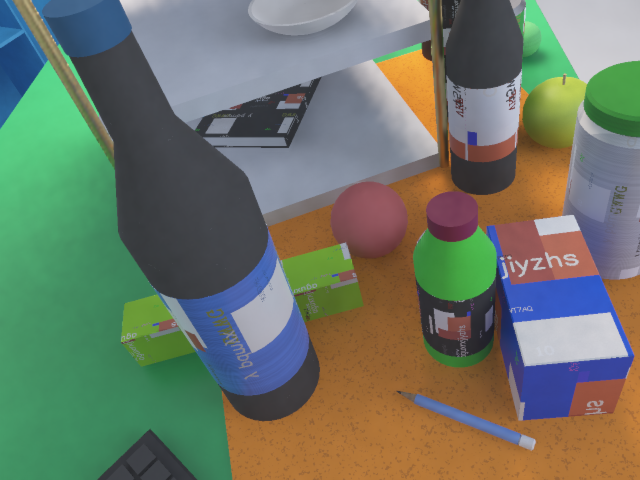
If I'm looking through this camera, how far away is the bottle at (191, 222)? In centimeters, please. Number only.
27.7

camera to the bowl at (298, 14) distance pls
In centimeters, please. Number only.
50.4

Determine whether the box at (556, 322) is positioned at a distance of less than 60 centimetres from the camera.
Yes.

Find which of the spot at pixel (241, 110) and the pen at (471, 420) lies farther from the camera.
spot at pixel (241, 110)

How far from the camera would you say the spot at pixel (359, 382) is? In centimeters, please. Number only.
42.1

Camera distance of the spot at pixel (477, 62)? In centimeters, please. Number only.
43.1

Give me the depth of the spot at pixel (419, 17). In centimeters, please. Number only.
46.3

